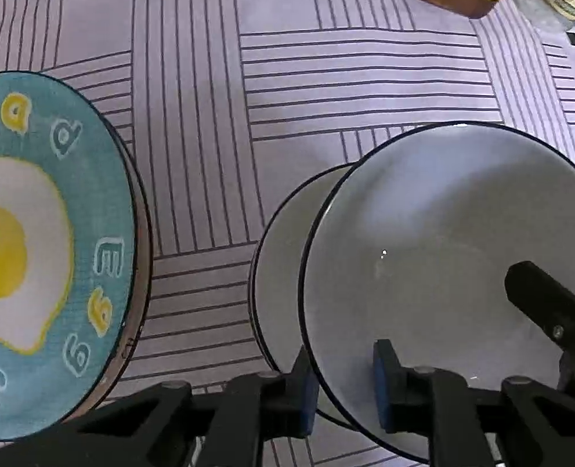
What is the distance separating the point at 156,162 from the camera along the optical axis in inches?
9.74

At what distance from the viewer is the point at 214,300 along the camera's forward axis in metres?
0.241

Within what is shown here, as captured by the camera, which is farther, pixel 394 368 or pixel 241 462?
pixel 394 368

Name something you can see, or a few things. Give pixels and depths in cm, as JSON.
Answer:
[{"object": "bowl", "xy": [460, 266], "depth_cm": 16.6}]

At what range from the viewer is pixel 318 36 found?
27.2 cm

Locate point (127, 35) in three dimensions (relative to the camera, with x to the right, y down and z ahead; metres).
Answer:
(-0.109, -0.131, 0.254)

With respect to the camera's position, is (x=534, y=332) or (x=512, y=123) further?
(x=512, y=123)

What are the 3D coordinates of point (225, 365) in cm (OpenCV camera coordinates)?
(-3.6, 7.4, 23.7)

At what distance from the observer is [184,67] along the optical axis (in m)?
0.257

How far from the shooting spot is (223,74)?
259 millimetres

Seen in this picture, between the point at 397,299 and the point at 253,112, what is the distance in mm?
151

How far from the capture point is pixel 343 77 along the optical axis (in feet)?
0.885

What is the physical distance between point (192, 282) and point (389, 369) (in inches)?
6.07

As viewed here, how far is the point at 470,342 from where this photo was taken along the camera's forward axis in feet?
0.520

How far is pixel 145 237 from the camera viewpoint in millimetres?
203

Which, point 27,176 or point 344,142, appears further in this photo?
point 344,142

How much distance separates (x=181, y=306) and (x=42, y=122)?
0.132 m

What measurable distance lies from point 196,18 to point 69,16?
95 mm
